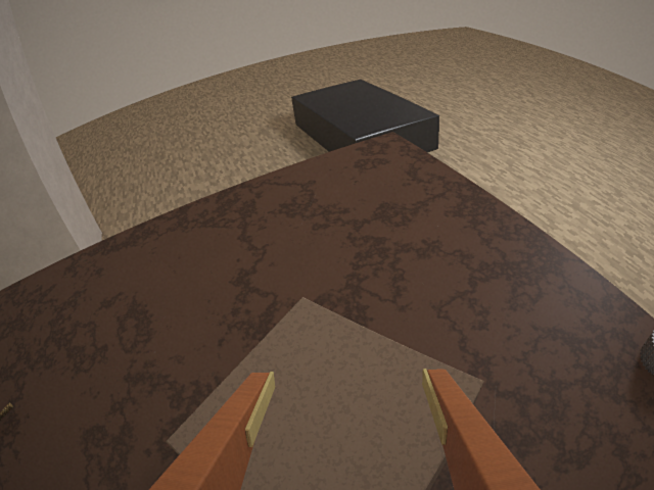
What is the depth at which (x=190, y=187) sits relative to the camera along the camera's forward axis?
7.013ft

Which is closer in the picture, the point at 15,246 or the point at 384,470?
the point at 384,470

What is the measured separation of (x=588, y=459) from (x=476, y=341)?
0.426 feet

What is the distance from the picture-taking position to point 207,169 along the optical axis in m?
2.27

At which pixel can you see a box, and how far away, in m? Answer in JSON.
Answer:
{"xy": [336, 408], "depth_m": 0.188}

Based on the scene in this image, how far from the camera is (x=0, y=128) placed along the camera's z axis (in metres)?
1.04

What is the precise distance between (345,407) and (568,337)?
20.7 cm

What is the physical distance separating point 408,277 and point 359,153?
0.25 meters

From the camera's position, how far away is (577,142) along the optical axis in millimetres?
2072

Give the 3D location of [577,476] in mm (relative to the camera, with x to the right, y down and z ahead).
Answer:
(164, 156, 188)

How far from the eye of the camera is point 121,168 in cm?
251.6

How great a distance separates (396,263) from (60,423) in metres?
0.35

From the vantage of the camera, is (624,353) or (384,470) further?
(624,353)

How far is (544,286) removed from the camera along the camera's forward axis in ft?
1.04

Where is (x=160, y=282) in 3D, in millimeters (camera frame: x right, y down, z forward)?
(-176, 39, 386)

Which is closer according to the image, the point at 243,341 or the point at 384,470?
the point at 384,470

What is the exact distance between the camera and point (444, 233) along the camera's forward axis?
0.39m

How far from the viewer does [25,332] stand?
0.35 m
